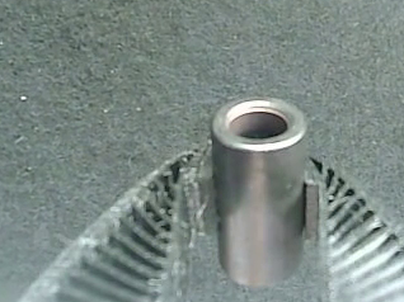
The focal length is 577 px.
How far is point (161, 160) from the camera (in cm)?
17.2
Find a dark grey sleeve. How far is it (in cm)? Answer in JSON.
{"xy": [259, 185], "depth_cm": 11.2}
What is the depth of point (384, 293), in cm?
8.9
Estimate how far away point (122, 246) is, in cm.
9.6
